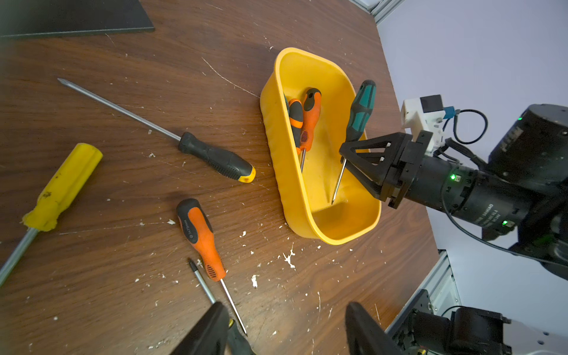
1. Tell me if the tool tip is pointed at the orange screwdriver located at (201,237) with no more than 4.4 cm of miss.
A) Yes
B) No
B
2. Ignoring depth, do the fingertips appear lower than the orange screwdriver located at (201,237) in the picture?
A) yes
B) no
A
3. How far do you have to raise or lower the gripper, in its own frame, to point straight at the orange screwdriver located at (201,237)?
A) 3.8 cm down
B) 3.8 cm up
A
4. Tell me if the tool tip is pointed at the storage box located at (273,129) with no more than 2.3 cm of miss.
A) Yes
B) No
B
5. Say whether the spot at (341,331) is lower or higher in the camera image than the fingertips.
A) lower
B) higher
A
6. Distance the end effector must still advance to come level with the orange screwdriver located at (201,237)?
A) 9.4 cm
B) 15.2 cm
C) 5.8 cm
A
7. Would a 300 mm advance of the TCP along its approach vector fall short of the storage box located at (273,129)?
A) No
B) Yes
A
